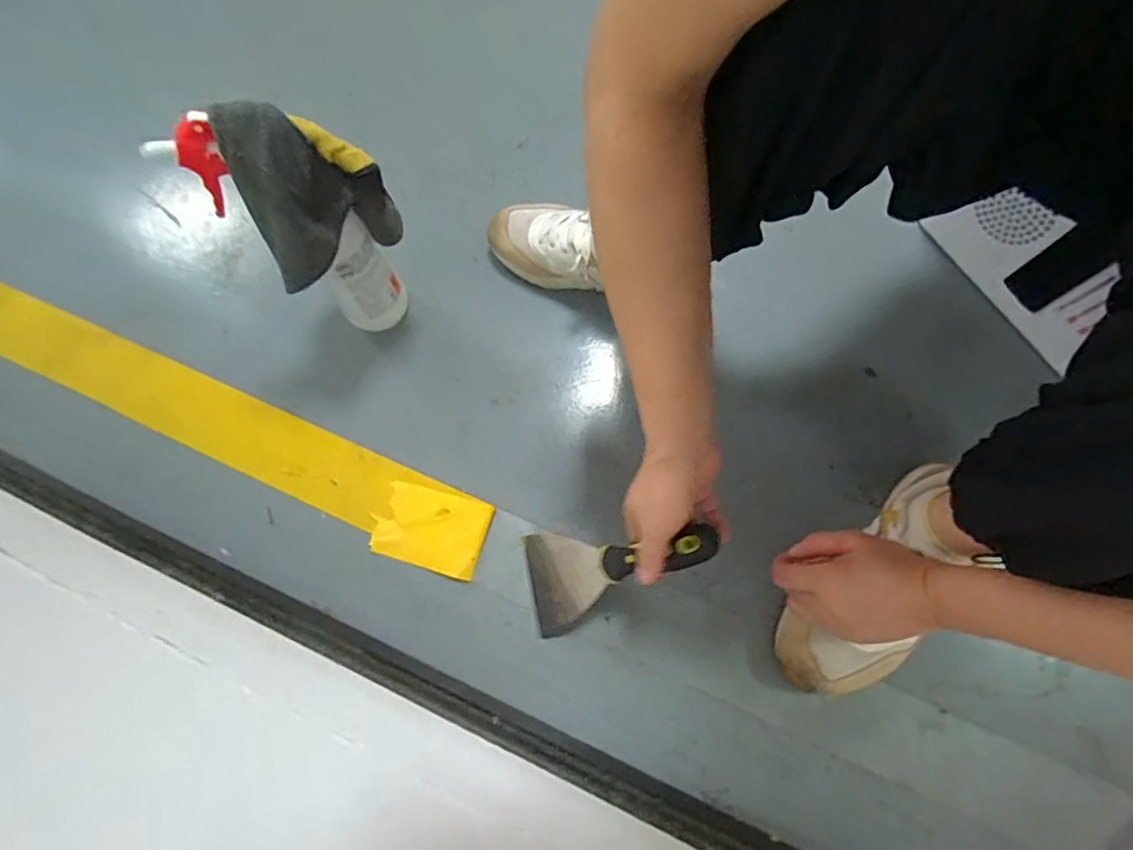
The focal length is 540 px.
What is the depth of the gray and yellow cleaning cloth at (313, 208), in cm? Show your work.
Opposite edges: (218, 102), (308, 288)
Actual size parallel to the image plane ~ 17.0 cm
Apparent size = sqrt((308 - 218)**2 + (288 - 102)**2) = 207 px
Depth = focal length * actual size / apparent size = 540 * 17.0 / 207 = 44.3 cm
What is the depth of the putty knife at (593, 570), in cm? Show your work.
Opposite edges: (528, 578), (720, 545)
Actual size parallel to the image plane ~ 17.0 cm
Apparent size = sqrt((720 - 528)**2 + (578 - 545)**2) = 195 px
Depth = focal length * actual size / apparent size = 540 * 17.0 / 195 = 47.1 cm
